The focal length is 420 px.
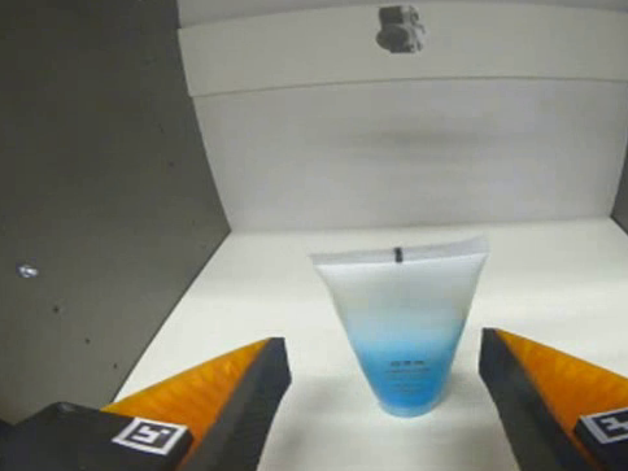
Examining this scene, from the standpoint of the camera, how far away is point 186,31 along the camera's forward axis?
0.313m

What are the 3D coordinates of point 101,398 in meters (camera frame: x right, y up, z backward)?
(-0.135, -0.118, -0.224)

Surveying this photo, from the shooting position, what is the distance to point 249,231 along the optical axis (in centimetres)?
41.8

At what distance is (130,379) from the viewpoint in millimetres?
251

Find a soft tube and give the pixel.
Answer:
(404,327)

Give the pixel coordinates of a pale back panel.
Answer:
(408,145)

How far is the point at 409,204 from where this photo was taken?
0.374 meters

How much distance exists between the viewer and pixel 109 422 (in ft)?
0.283

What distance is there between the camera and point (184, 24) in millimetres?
314

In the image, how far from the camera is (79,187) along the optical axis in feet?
0.756

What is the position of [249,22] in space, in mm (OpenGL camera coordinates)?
(-58, 193, -301)

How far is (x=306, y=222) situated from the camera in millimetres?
402
